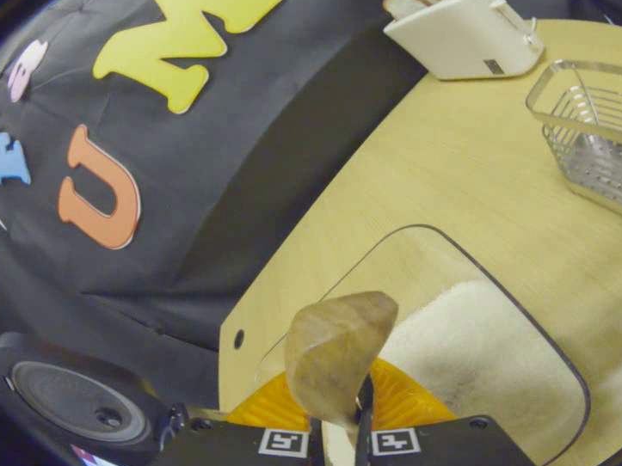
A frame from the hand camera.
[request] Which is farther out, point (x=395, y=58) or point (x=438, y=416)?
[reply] Point (x=395, y=58)
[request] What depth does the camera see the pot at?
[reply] I don't see any pot in this image.
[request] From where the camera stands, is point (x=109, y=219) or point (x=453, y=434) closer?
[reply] Point (x=453, y=434)
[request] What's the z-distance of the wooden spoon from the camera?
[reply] 79mm
